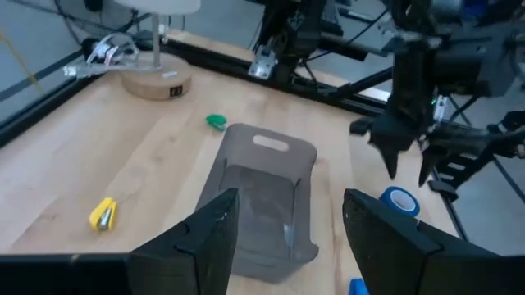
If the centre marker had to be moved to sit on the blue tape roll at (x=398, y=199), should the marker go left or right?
right

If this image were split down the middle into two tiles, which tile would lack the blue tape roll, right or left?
left

